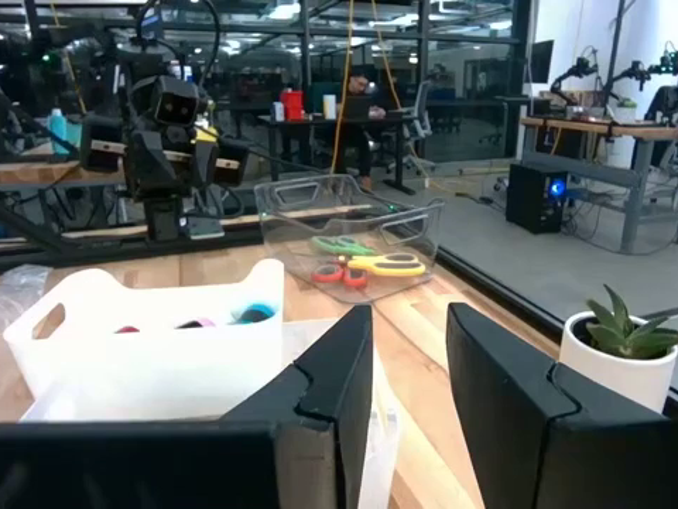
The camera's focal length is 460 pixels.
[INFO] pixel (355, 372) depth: 7.3 centimeters
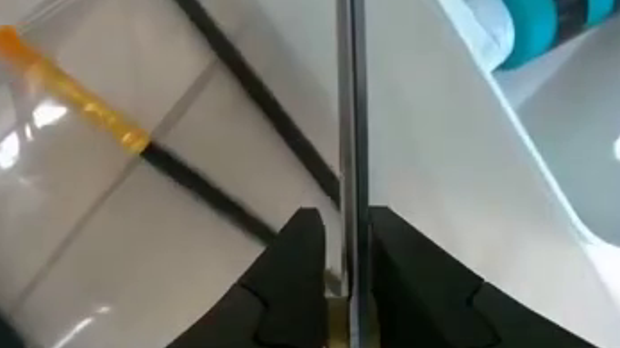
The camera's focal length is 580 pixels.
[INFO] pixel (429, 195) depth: 14.7 centimeters
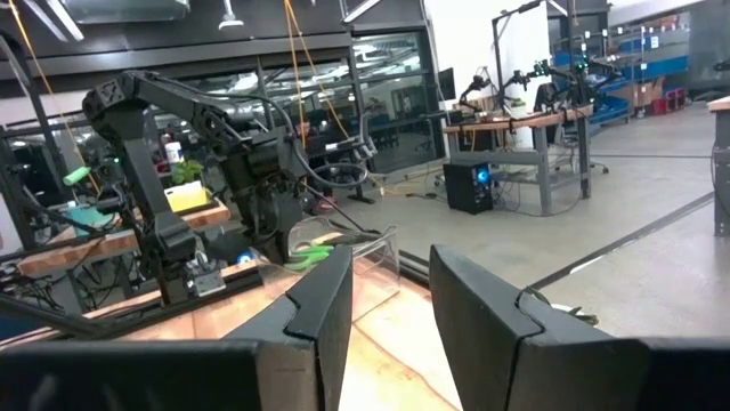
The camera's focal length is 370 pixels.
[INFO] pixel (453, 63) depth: 420.9 centimeters
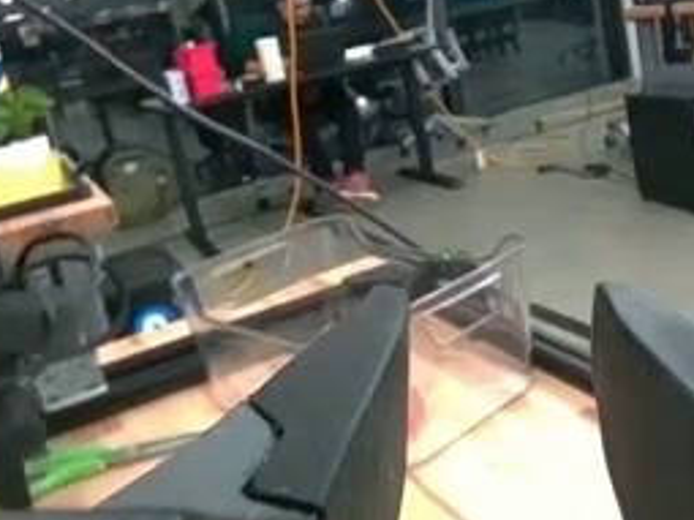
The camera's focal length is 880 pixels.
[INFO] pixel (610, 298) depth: 10.0 centimeters
